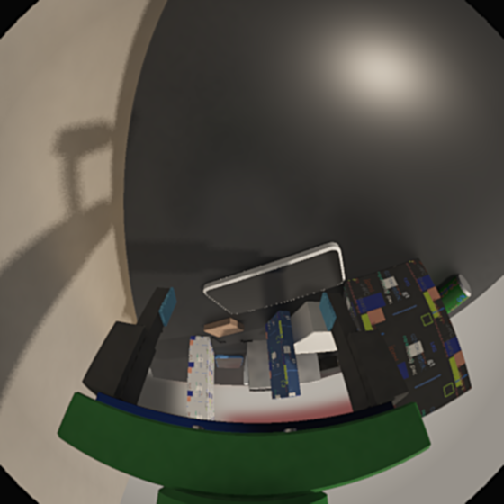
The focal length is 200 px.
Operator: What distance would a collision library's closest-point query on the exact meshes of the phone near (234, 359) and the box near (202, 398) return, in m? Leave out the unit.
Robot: 0.010
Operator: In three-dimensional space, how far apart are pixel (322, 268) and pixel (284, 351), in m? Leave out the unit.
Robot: 0.115
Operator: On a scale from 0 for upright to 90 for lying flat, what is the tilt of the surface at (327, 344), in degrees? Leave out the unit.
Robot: 0
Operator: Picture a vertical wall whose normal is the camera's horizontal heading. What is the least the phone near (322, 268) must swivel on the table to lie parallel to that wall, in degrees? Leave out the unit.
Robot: 25
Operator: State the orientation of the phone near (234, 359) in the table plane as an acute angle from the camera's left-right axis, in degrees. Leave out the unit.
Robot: 85
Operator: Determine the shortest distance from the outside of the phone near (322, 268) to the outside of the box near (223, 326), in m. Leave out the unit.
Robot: 0.027
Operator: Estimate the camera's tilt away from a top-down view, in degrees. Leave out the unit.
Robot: 48
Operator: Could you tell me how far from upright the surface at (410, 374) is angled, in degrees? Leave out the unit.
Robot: 0
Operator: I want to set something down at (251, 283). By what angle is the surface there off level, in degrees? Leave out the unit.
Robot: 0
